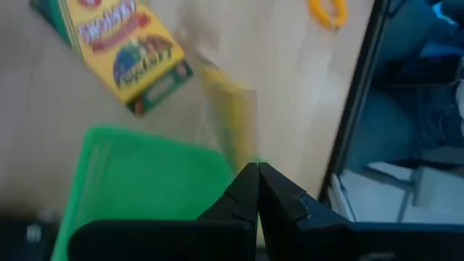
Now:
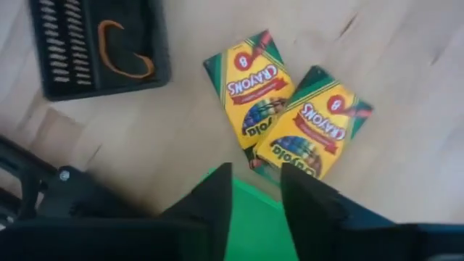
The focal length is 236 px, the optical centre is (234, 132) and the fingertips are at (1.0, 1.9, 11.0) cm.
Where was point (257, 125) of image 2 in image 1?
[130, 71]
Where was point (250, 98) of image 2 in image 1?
[113, 41]
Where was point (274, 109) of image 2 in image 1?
[145, 50]
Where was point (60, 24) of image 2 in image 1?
out of view
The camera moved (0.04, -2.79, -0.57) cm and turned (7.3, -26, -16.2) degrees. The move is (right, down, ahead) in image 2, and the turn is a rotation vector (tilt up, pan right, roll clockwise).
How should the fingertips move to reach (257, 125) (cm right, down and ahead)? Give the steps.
In image 1: (130, 71)
Lens distortion: small
Without the rotation = (130, 71) rotated by (-7.3, 26, 16.2) degrees = (258, 96)
Disparity in y = 96 - 125 = -29 px
Pixels from centre = 96 - 132 = -36 px
Depth = (focal length * move down - pixels from centre * move ahead) / disparity = (236 * (-2.79) - (-36) * (-0.57)) / (-29) = (-658.44 - 20.52) / (-29) = -678.96 / (-29) = 23.4 cm
Right of the camera = (x - centre x) * depth / focal length = (257 - 234) * 23.4 / 236 = 2.3 cm
Down from the camera = (y - centre y) * depth / focal length = (125 - 132) * 23.4 / 236 = -0.7 cm
From the fingertips = (right, down, depth) - fingertips = (2.3, -0.7, 23.4) - (1.0, 1.9, 11.0) = (1.3, -2.6, 12.4) cm
Would closing now pinch that exact spot? no
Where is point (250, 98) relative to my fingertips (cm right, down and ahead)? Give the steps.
In image 1: (113, 41)
Lens distortion: small
Without the rotation = (113, 41) rotated by (-7.3, 26, 16.2) degrees = (252, 69)
Disparity in y = 69 - 98 = -29 px
Pixels from centre = 69 - 132 = -63 px
Depth = (focal length * move down - pixels from centre * move ahead) / disparity = (236 * (-2.79) - (-63) * (-0.57)) / (-29) = (-658.44 - 35.91) / (-29) = -694.35 / (-29) = 23.9 cm
Right of the camera = (x - centre x) * depth / focal length = (250 - 234) * 23.9 / 236 = 1.6 cm
Down from the camera = (y - centre y) * depth / focal length = (98 - 132) * 23.9 / 236 = -3.4 cm
From the fingertips = (right, down, depth) - fingertips = (1.6, -3.4, 23.9) - (1.0, 1.9, 11.0) = (0.6, -5.3, 12.9) cm
Would closing now pinch that exact spot? no
